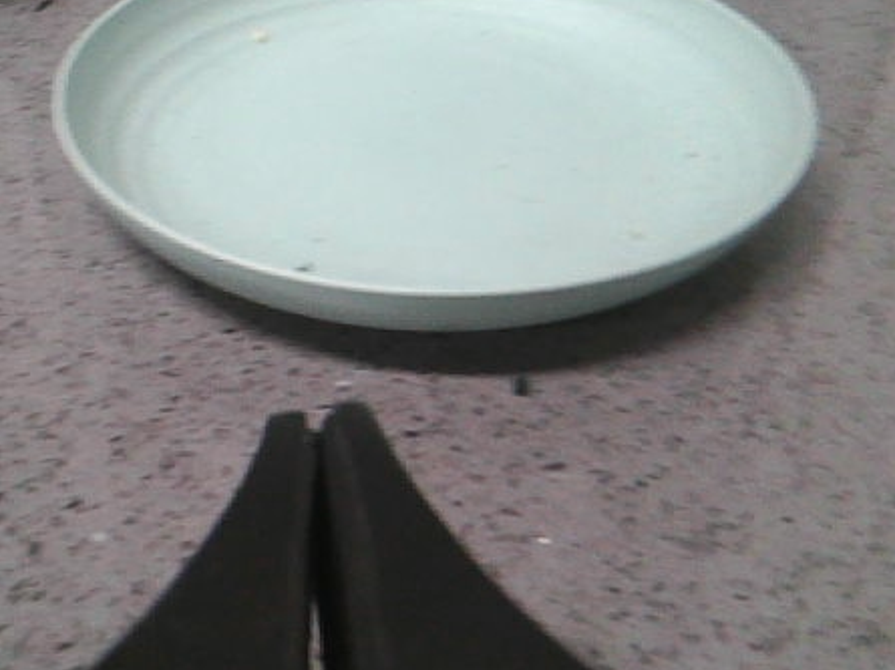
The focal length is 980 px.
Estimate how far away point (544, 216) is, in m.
0.255
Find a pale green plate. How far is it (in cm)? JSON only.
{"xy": [433, 115], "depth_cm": 29.7}
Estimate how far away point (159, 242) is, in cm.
21.6
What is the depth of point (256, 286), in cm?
20.7
